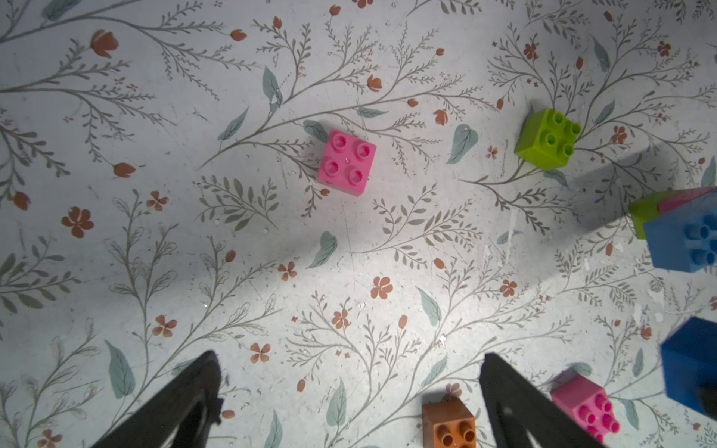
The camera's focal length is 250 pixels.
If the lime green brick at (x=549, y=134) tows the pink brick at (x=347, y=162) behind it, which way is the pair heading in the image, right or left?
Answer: Right
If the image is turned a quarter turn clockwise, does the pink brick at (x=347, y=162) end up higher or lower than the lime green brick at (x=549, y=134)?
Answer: Higher
